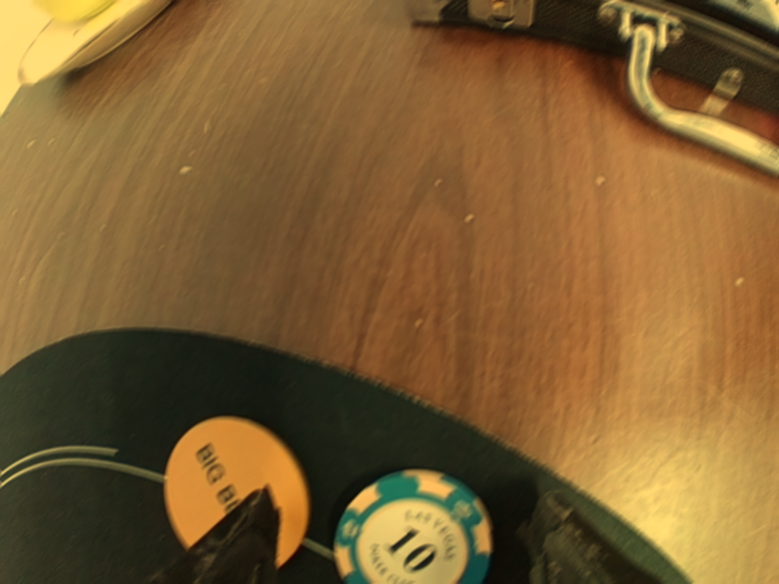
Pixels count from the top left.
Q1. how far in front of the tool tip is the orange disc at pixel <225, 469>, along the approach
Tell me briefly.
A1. Still 0.5 in.

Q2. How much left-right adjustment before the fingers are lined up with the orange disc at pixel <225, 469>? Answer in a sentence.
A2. It comes to 2.1 in left.

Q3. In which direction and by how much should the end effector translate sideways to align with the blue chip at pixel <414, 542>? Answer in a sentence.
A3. It's 0.1 in right.

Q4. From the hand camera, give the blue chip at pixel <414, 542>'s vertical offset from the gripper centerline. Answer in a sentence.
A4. I'd say 0.2 in down.

